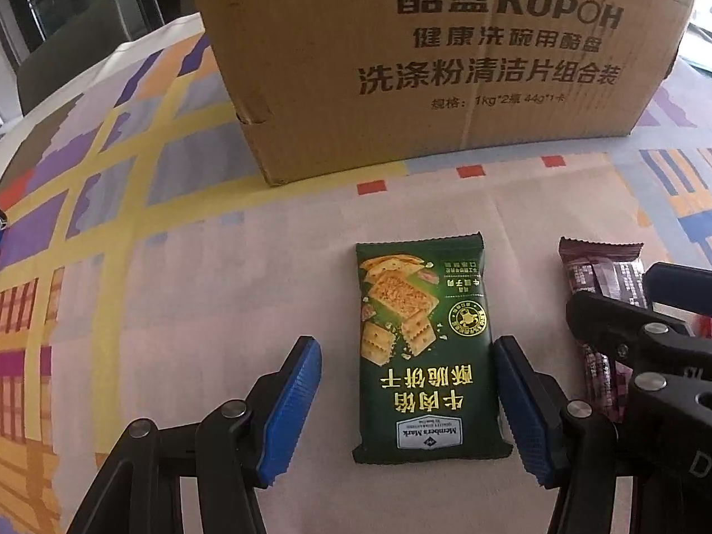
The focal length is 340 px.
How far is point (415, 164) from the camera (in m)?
0.17
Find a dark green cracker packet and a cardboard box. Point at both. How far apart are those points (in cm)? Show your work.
Dark green cracker packet: pixel (426, 370), depth ≈ 11.0 cm
Cardboard box: pixel (380, 17), depth ≈ 9.9 cm
Gap across the image ≈ 12.2 cm
Depth gap = 11.0 − 9.9 = 1.1 cm
Straight-line distance = √(gap across the image² + depth gap²) = √(12.2² + 1.1²) = 12.2 cm
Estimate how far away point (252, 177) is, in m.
0.17
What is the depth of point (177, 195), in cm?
16.6
